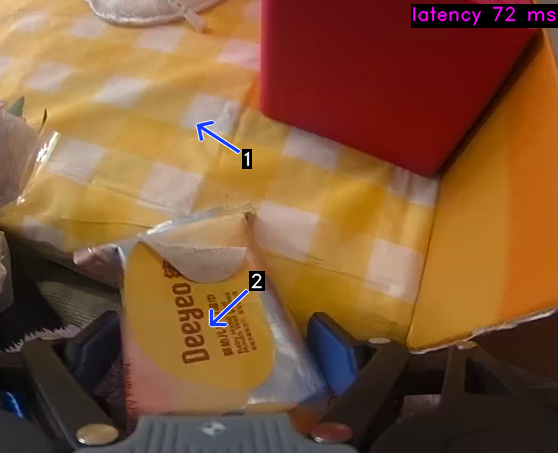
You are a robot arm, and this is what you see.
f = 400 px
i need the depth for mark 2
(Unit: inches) 4.2 inches
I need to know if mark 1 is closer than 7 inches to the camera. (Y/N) N
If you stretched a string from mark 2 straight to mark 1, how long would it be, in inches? 5.6 inches
